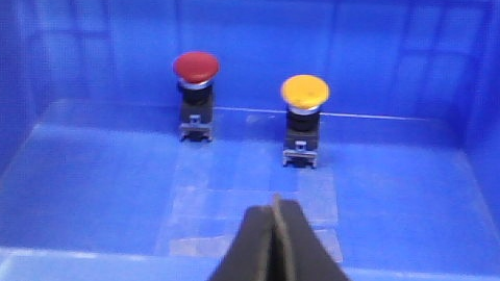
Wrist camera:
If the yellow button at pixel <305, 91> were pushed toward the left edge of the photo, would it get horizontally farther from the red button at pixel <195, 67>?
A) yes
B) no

B) no

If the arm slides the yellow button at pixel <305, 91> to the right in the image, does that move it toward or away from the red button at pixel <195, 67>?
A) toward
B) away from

B) away from

